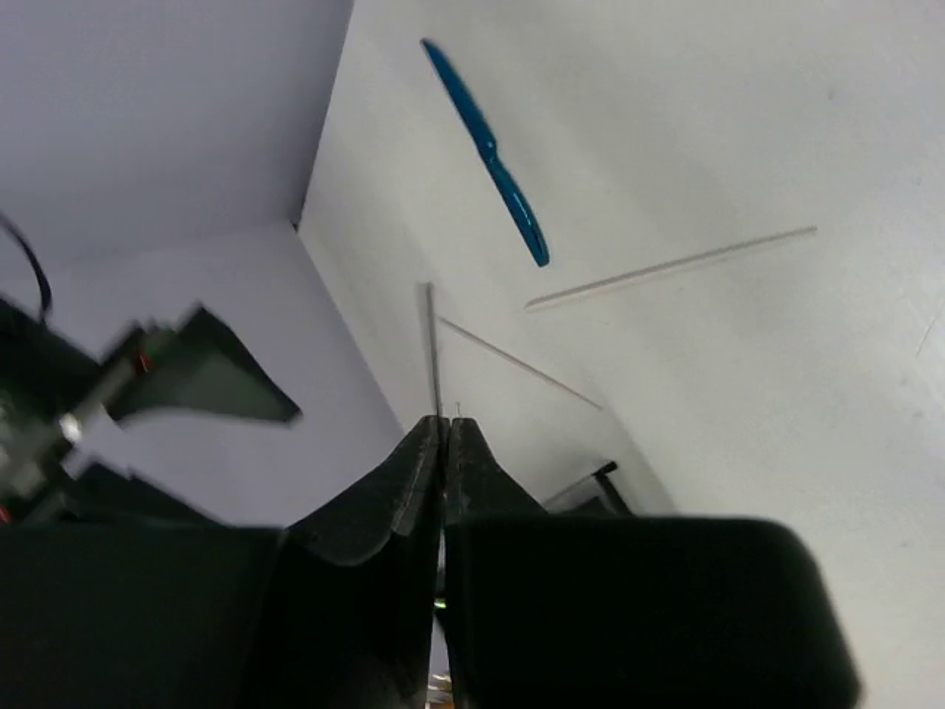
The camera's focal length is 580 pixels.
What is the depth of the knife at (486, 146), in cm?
48.0
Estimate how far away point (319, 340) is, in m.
0.79
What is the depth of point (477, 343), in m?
0.56
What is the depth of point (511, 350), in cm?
52.5
